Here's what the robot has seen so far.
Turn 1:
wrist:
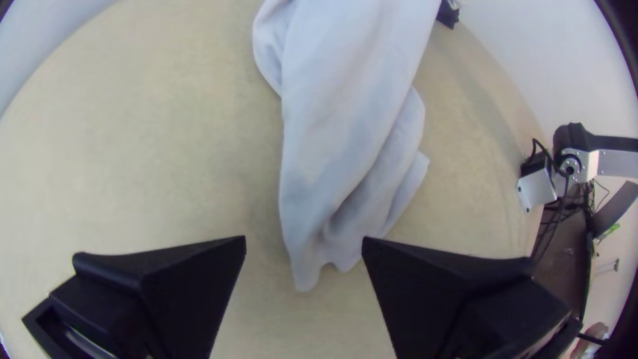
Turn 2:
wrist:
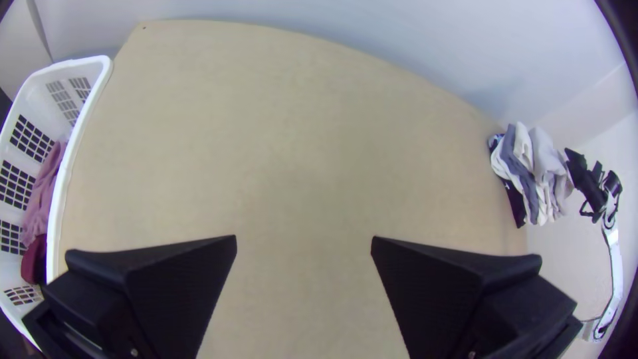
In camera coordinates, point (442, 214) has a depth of 38cm.
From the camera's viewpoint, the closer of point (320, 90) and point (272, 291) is point (272, 291).
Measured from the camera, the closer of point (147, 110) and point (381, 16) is point (147, 110).
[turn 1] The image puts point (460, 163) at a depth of 21cm.
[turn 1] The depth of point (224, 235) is 15cm.
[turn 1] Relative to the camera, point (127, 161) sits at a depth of 15cm.
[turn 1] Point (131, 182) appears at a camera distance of 15cm.
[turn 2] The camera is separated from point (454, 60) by 45cm.
